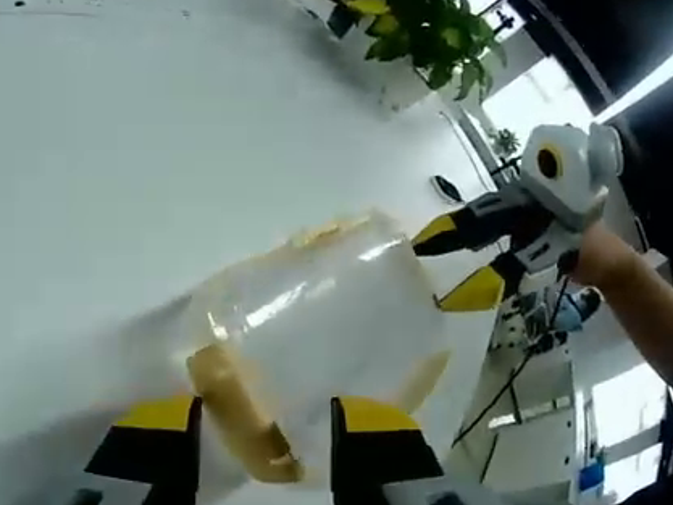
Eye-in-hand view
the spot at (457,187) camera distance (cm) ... 84
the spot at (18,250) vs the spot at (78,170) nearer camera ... spot at (18,250)
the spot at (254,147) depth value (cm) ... 29
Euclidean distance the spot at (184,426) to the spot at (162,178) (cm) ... 18
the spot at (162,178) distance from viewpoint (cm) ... 21
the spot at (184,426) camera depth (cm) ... 8
